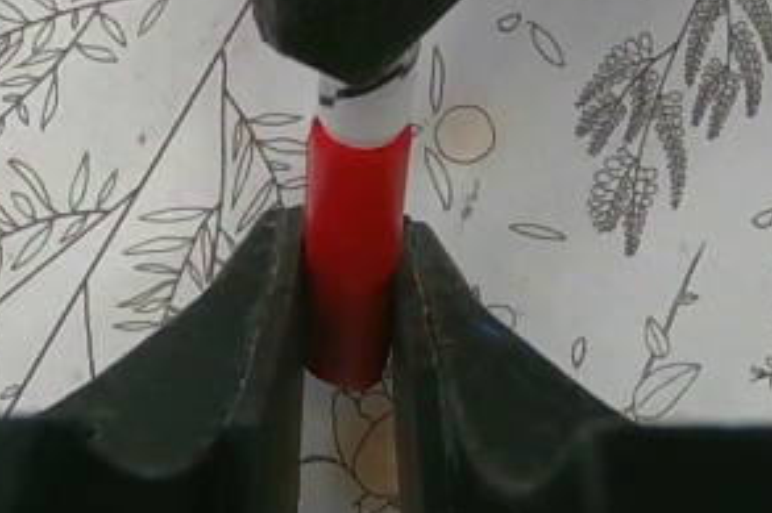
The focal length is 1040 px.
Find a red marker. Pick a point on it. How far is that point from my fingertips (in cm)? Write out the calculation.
Where the fingertips would meet: pixel (351, 239), depth ~ 14.9 cm
Red marker: pixel (362, 130), depth ~ 10.8 cm
Ahead = object depth - fingertip depth = 10.8 - 14.9 = -4.1 cm
Right of the fingertips ~ 0.1 cm
Down from the fingertips ~ -1.6 cm
Total distance = sqrt(ahead**2 + right**2 + down**2) = sqrt((-4.1)**2 + 0.1**2 + (-1.6)**2) = 4.4 cm
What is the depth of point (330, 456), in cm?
15.3
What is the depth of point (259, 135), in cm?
15.5
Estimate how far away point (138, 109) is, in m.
0.154
